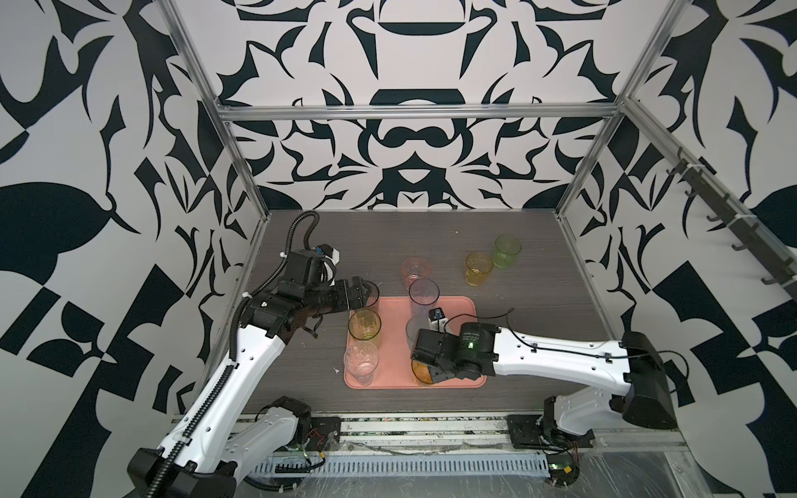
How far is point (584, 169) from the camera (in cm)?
111.3
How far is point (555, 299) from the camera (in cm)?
102.6
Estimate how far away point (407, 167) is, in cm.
114.9
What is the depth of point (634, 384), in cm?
40.7
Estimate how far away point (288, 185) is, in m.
1.200
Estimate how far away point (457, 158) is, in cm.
111.7
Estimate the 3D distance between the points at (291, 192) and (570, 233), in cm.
110.3
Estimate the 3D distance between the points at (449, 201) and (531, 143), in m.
0.357
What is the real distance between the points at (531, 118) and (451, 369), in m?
0.827
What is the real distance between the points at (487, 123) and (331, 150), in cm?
52.7
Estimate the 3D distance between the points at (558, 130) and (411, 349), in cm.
87.7
